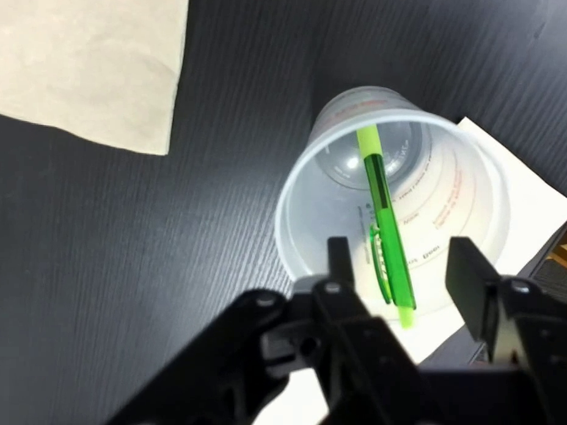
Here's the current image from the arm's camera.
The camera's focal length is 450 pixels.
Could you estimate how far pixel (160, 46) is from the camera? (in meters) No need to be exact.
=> 0.25 meters
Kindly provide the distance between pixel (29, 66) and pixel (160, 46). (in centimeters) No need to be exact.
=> 7 centimeters
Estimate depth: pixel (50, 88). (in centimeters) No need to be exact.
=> 26 centimeters
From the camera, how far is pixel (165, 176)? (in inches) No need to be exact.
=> 11 inches
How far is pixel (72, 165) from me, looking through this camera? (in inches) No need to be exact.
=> 11 inches
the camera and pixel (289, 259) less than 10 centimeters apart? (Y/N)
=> N
